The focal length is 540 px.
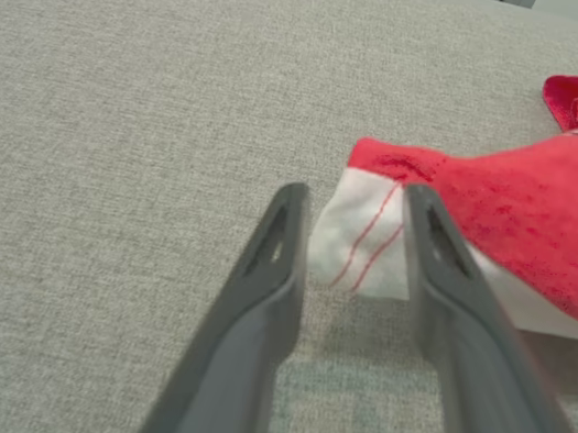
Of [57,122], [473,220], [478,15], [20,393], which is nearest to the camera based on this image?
[473,220]

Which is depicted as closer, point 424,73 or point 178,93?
point 178,93

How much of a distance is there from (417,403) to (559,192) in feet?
0.237

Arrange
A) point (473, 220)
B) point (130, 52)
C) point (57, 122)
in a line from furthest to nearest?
point (130, 52)
point (57, 122)
point (473, 220)

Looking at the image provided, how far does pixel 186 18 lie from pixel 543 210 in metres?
0.207

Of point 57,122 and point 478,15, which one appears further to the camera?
point 478,15

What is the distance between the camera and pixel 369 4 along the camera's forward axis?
308 millimetres

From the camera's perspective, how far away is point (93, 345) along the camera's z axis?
0.509 feet

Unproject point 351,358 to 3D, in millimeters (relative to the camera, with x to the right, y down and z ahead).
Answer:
(19, 41, 160)

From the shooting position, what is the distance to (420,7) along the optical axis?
320 mm

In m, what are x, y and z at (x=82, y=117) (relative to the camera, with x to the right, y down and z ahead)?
(-0.078, -0.039, 0.210)

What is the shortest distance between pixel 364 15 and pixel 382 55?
4.6cm

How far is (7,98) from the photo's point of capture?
0.212 metres

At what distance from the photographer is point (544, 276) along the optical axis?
11.9cm

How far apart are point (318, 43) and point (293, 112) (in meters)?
0.062

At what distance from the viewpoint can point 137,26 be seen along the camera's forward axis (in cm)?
25.4

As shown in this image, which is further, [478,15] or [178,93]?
[478,15]

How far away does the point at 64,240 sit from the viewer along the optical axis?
0.571ft

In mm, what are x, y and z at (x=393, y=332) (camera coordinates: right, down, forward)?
(33, 35, 166)

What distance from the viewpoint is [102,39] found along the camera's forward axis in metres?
0.245

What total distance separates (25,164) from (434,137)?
0.516 ft

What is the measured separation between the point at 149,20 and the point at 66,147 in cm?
9.4

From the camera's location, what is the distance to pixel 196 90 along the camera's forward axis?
0.745ft
